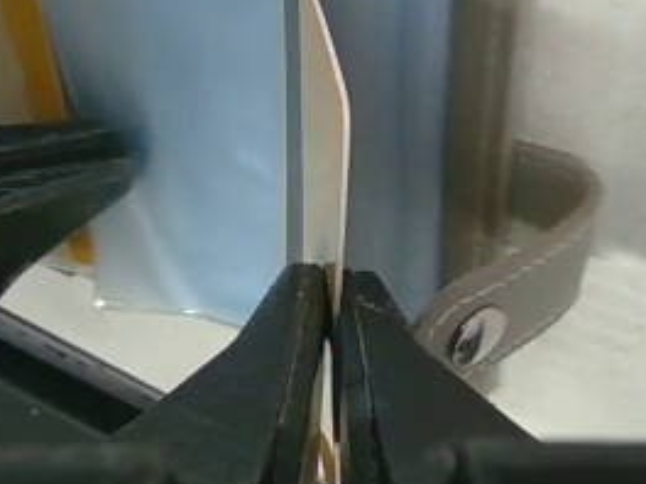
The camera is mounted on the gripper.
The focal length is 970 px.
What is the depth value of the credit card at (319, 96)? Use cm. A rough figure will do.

About 15 cm from the camera.

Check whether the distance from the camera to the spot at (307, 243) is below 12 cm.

no

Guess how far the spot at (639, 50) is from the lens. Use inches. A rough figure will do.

Approximately 5 in.

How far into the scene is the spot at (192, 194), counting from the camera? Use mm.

Depth: 191 mm.

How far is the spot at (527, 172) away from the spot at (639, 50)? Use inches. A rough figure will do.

I'd say 1 in.

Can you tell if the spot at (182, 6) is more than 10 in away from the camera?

no

